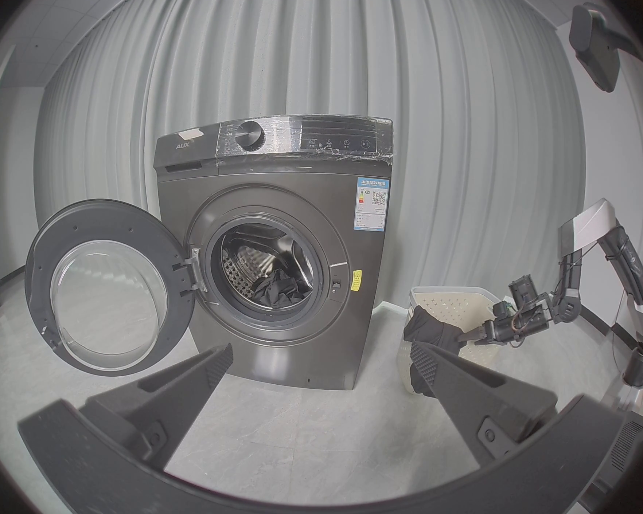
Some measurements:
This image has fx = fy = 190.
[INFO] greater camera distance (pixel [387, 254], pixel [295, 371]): pixel [387, 254]
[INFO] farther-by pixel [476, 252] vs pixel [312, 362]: 404mm
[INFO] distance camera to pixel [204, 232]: 439mm
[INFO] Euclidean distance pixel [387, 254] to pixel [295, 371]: 733mm
